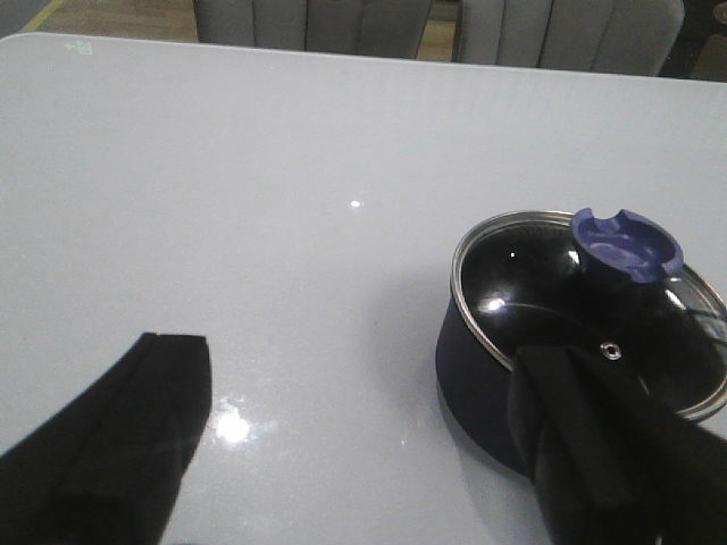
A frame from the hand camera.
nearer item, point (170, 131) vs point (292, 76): point (170, 131)
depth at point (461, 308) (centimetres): 32.6
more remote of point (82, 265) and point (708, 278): point (708, 278)
